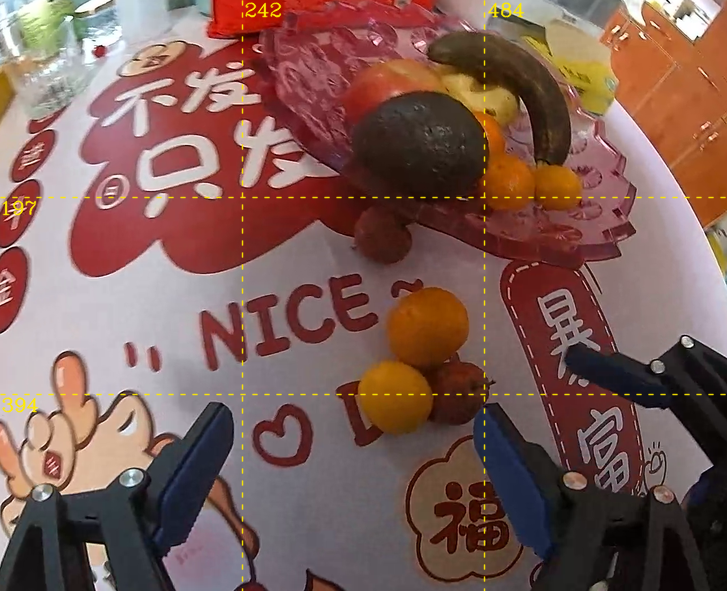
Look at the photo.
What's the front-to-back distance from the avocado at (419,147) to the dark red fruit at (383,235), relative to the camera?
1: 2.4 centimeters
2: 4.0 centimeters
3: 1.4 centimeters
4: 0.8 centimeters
2: 4.0 centimeters
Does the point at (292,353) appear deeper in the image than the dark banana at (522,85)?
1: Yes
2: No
2: No
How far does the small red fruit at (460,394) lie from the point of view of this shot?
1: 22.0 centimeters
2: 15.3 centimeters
2: 15.3 centimeters
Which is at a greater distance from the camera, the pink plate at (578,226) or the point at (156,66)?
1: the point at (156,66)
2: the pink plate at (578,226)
1: the point at (156,66)
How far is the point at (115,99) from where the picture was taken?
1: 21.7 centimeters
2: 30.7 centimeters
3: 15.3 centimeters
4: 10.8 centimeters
1: 21.7 centimeters
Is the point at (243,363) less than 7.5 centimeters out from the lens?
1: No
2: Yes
1: No
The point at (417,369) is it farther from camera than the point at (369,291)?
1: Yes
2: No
2: No
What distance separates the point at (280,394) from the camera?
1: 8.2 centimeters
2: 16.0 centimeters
2: 16.0 centimeters
